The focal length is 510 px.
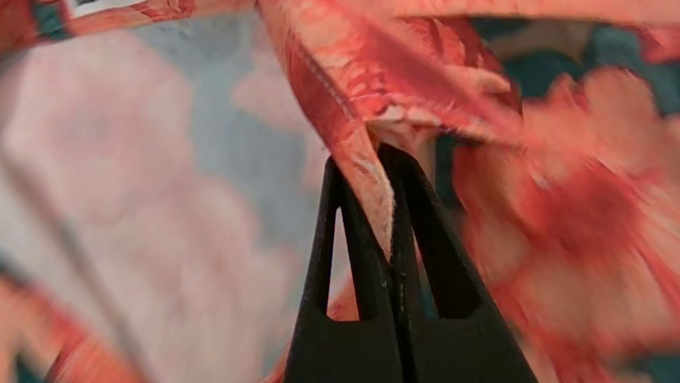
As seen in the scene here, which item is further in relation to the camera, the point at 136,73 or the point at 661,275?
the point at 136,73

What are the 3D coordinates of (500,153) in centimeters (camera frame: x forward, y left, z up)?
(18.5, -5.7, 1.4)

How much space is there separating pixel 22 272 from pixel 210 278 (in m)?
0.086

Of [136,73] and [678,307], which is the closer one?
[678,307]

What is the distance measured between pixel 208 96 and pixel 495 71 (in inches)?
4.81

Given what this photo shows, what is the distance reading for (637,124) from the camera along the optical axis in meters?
0.187

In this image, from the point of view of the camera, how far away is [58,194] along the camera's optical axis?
22.8 cm

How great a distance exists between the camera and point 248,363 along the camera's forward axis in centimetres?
20.6

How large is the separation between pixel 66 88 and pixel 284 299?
14.6cm

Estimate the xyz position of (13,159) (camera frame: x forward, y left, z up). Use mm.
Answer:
(233, 150, 14)

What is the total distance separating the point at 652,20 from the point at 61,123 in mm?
253

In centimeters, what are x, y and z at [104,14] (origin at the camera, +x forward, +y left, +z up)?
(24.1, 11.2, 8.4)

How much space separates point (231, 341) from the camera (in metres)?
0.208

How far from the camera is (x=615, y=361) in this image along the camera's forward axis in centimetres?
17.8

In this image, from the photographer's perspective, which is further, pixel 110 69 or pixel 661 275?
pixel 110 69

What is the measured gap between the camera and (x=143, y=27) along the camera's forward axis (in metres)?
0.240

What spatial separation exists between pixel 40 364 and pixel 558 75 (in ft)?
0.794

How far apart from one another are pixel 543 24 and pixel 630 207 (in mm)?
75

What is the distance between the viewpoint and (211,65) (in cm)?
23.1

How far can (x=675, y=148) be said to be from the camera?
184mm

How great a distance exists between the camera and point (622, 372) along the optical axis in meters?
0.177
